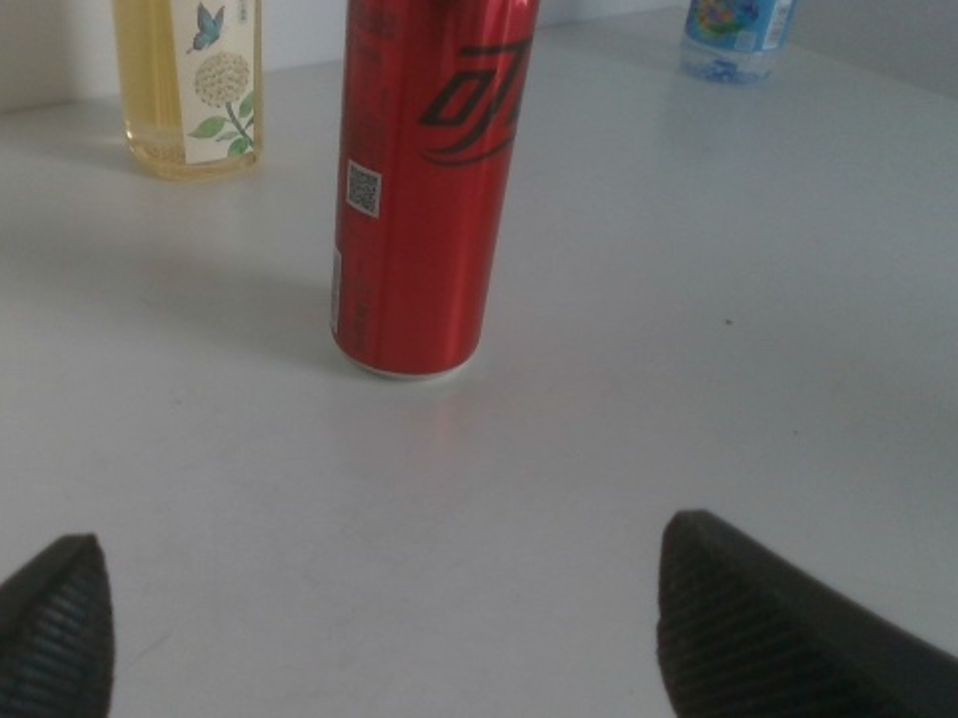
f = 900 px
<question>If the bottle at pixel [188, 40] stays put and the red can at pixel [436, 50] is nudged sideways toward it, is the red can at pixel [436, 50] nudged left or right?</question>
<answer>Left.</answer>
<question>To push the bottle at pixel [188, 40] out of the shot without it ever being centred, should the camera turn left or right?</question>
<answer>Right.</answer>
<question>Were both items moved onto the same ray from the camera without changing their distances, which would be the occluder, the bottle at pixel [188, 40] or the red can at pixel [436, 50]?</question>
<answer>The red can.</answer>
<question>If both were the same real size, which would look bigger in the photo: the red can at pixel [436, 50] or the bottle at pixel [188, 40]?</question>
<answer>The red can.</answer>
